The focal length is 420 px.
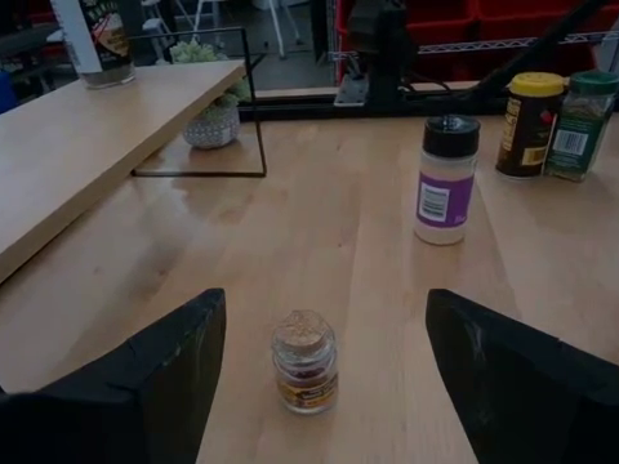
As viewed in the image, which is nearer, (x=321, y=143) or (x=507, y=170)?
(x=507, y=170)

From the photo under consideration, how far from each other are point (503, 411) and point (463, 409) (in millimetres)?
15

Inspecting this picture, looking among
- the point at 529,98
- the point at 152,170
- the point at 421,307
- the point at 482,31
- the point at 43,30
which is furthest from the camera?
the point at 43,30

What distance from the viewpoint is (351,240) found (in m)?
0.413

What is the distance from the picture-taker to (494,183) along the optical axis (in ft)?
1.581

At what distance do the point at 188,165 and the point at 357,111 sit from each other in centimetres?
28.3

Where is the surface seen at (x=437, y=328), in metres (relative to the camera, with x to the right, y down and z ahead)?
(0.031, 0.023, 0.102)

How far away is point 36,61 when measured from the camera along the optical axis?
3308 millimetres

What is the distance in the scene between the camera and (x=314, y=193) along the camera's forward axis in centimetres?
49.5

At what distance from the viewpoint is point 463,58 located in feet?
5.956

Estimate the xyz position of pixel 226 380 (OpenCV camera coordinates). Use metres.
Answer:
(-0.058, 0.104, 0.287)

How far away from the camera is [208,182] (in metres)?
0.539

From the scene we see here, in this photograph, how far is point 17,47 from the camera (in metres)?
2.939

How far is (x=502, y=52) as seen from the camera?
5.787ft

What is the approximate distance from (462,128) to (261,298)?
0.215m

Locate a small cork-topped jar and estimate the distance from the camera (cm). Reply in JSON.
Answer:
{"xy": [303, 361], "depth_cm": 24.0}

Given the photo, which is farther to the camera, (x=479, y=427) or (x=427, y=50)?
(x=427, y=50)

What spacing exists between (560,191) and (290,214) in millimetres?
291
